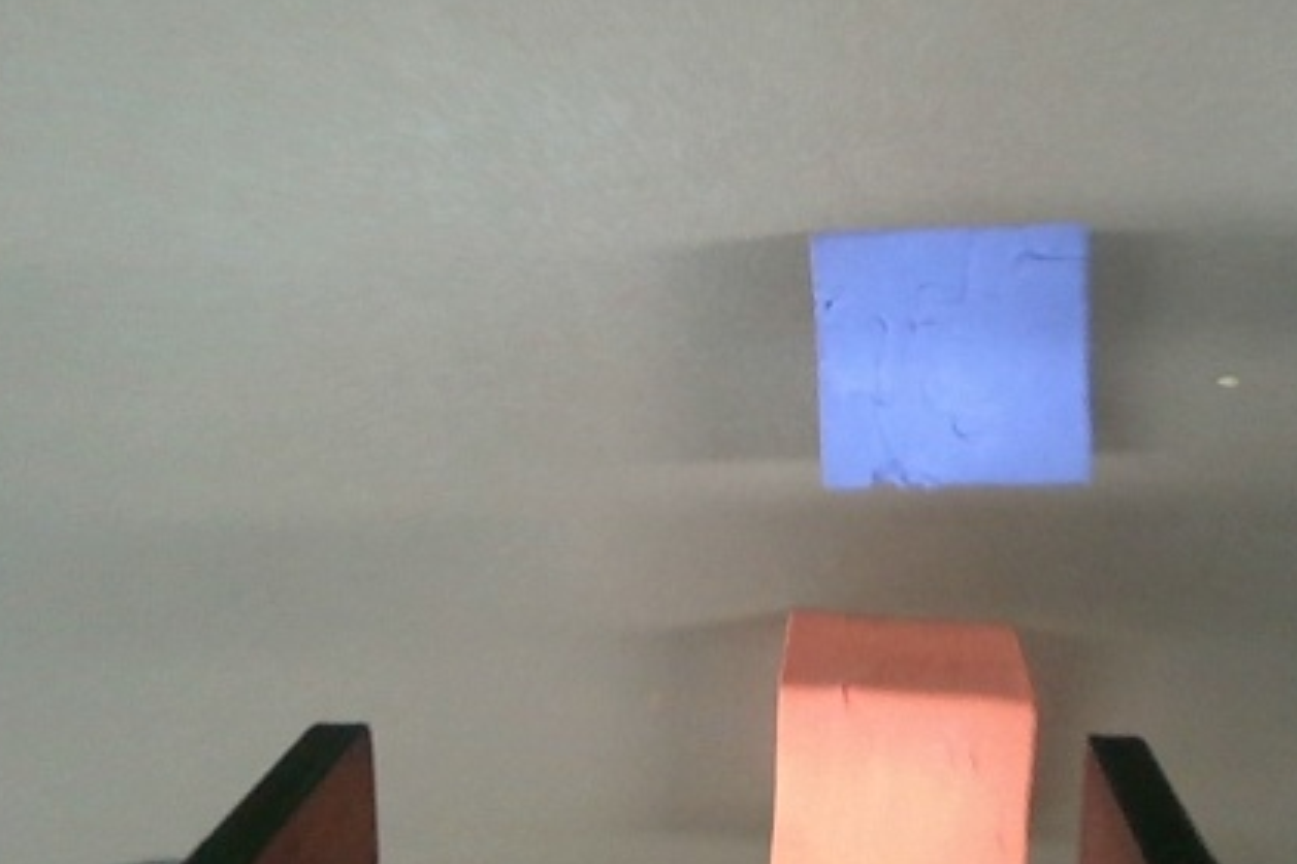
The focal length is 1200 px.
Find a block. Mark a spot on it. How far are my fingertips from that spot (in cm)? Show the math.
Where the fingertips would meet: at (729, 801), depth ≈ 16.4 cm
Block: at (902, 713), depth ≈ 28.5 cm
Forward = object depth − fingertip depth = 28.5 − 16.4 = 12.1 cm
Right of the fingertips ≈ 3.3 cm
Down from the fingertips ≈ 2.5 cm
Straight-line distance = √(forward² + right² + down²) = √(12.1² + 3.3² + 2.5²) = 12.8 cm
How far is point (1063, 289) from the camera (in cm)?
27.0
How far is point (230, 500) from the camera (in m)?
0.34
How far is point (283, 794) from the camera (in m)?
0.13
